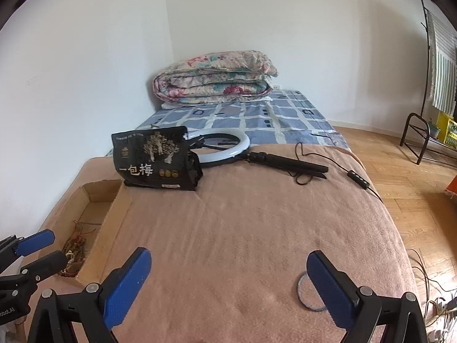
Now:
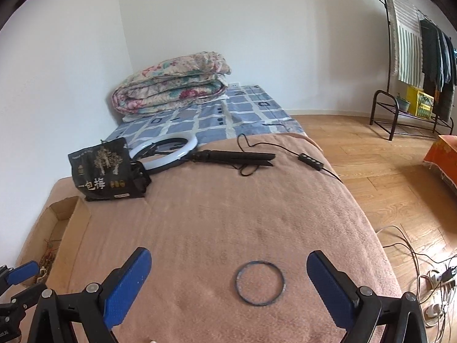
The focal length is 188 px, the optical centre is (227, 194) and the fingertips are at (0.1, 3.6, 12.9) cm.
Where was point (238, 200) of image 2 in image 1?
[296, 208]
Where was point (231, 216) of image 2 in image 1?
[290, 223]
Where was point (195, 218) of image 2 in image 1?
[254, 220]
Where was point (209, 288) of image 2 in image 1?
[271, 292]
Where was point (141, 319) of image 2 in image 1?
[195, 321]
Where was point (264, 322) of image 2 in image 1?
[319, 326]
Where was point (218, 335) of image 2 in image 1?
[277, 338]
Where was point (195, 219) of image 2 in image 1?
[254, 222]
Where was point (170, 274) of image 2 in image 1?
[230, 276]
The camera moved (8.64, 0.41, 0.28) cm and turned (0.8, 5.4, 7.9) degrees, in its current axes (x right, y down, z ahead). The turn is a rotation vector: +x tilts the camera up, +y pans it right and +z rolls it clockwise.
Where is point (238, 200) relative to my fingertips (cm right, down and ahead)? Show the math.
Same point in image 1: (296, 208)
Lens distortion: too large to triangulate
Depth ≈ 37.2 cm
Right of the camera = (x - centre x) × depth / focal length = (238 - 227) × 37.2 / 188 = 2.2 cm
Down from the camera = (y - centre y) × depth / focal length = (200 - 194) × 37.2 / 188 = 1.2 cm
From the fingertips = (right, down, depth) - fingertips = (2.2, 1.2, 37.2) - (0.1, 3.6, 12.9) = (2.1, -2.4, 24.3) cm
Between the fingers? no
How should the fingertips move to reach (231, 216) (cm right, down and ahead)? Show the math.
Same point in image 1: (290, 223)
Lens distortion: too large to triangulate
Depth ≈ 34.2 cm
Right of the camera = (x - centre x) × depth / focal length = (231 - 227) × 34.2 / 188 = 0.7 cm
Down from the camera = (y - centre y) × depth / focal length = (216 - 194) × 34.2 / 188 = 4.0 cm
From the fingertips = (right, down, depth) - fingertips = (0.7, 4.0, 34.2) - (0.1, 3.6, 12.9) = (0.6, 0.4, 21.3) cm
Between the fingers? no
